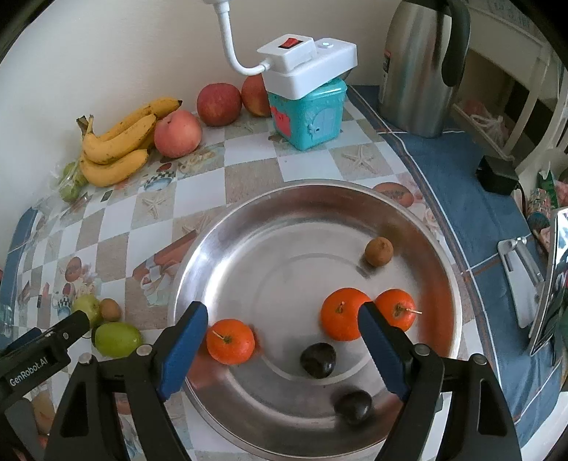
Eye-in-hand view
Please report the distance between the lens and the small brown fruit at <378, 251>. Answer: Depth: 177 millimeters.
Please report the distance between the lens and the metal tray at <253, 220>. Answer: Depth: 204 millimeters.
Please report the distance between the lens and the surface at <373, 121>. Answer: Depth: 301 millimeters.
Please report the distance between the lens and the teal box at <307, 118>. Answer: Depth: 227 millimeters.
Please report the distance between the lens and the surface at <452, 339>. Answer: Depth: 119 millimeters.
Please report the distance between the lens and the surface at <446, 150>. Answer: Depth: 265 millimeters.
